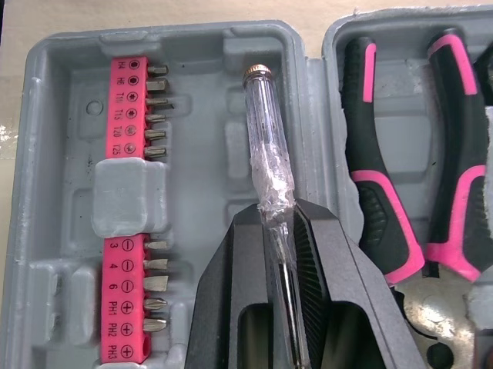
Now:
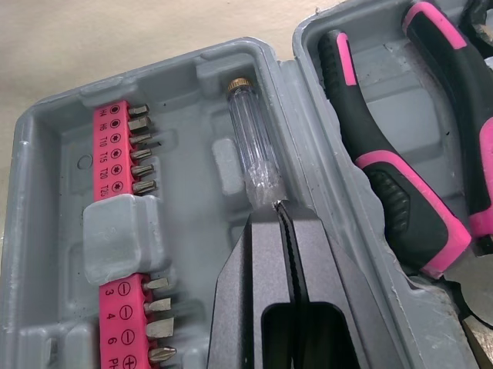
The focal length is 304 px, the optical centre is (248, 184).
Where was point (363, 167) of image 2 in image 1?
[357, 181]
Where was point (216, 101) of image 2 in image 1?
[236, 78]
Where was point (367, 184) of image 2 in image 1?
[356, 198]
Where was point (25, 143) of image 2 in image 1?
[37, 80]
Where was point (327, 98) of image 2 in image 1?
[342, 108]
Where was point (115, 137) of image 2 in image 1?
[132, 96]
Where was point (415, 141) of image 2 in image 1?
[406, 167]
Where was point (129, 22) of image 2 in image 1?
out of view
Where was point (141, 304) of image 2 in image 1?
[141, 260]
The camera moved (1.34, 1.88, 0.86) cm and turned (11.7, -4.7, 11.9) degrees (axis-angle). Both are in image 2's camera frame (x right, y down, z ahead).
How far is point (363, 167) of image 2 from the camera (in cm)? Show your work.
Match in image 1: (357, 181)
Lens distortion: small
With the camera's turn undone = (357, 181) rotated by (-11.7, 4.7, -11.9) degrees = (391, 218)
Parallax in y = 218 - 167 = 51 px
Pixels from centre = 218 - 184 = 34 px
Depth = (focal length × move down - pixels from centre × move ahead) / parallax = (304 × 1.88 - 34 × 0.86) / 51 = (571.52 - 29.24) / 51 = 542.28 / 51 = 10.6 cm
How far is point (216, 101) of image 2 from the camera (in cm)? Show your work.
Match in image 1: (236, 78)
Lens distortion: small
With the camera's turn undone = (236, 78) rotated by (-11.7, 4.7, -11.9) degrees = (247, 146)
Parallax in y = 146 - 101 = 45 px
Pixels from centre = 146 - 184 = -38 px
Depth = (focal length × move down - pixels from centre × move ahead) / parallax = (304 × 1.88 - (-38) × 0.86) / 45 = (571.52 - (-32.68)) / 45 = 604.2 / 45 = 13.4 cm
